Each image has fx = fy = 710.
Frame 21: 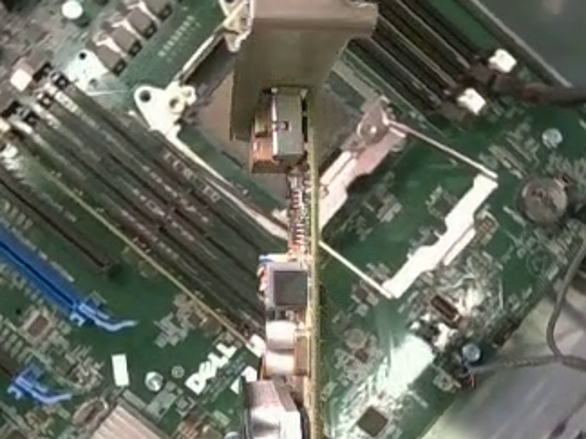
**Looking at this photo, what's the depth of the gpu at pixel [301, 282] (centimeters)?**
15.3

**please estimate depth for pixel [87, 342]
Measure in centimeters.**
30.4

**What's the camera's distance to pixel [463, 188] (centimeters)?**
32.2

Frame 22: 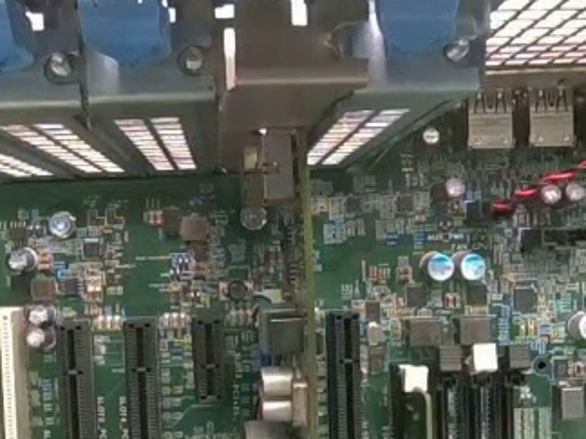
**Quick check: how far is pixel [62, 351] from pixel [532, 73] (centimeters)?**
15.4

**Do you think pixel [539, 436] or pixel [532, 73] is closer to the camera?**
pixel [532, 73]

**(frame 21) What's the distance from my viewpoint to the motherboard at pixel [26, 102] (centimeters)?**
30.0

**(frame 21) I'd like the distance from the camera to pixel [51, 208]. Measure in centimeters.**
29.9

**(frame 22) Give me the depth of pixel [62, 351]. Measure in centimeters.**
20.9

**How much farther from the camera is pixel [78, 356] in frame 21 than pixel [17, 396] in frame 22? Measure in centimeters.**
10.1

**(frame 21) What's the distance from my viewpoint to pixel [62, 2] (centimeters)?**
30.6

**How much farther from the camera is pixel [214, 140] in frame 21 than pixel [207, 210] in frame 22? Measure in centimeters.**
9.0

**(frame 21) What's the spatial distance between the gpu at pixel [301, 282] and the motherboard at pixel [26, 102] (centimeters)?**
19.8

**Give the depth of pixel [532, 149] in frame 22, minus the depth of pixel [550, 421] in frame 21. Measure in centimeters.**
-11.3

